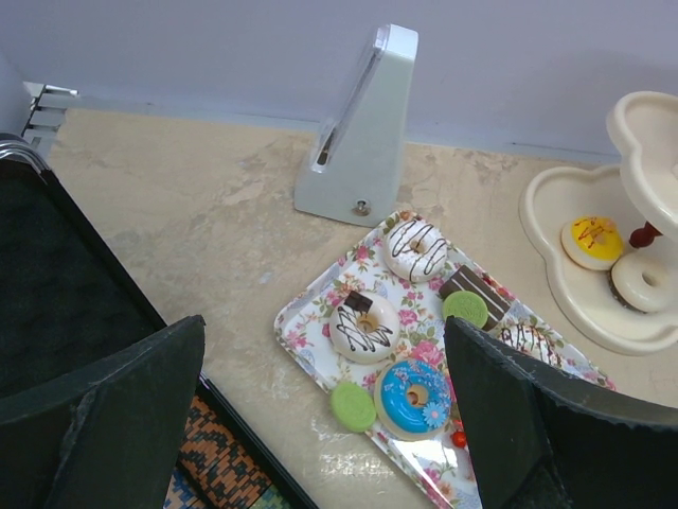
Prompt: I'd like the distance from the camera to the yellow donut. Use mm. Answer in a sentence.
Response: Measured from the camera, the yellow donut is 472 millimeters away.

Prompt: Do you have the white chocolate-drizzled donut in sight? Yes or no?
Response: yes

